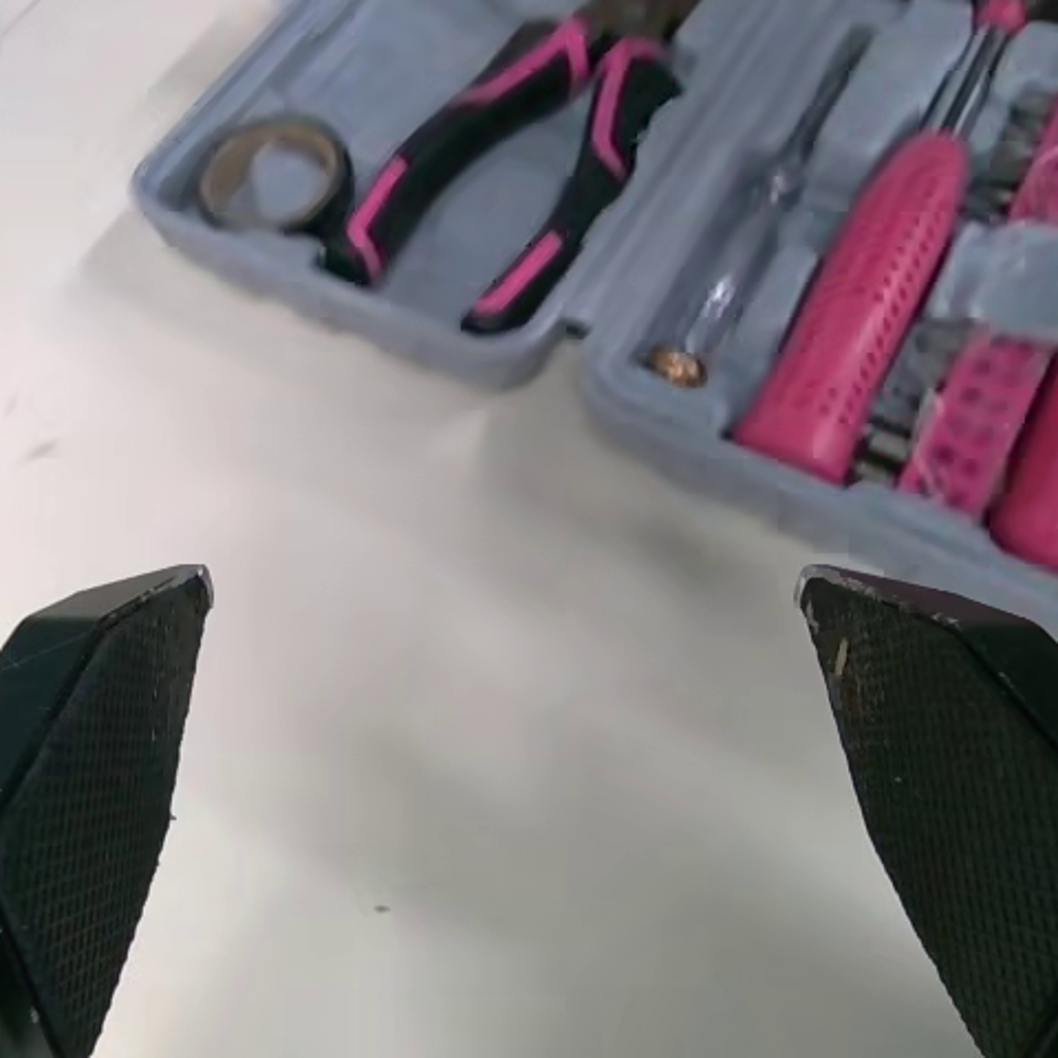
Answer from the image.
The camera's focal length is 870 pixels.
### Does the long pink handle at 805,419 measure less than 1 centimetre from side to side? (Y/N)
N

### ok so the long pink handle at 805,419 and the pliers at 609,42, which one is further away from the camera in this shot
The pliers

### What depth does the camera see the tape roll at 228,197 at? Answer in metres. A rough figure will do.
Approximately 0.23 metres

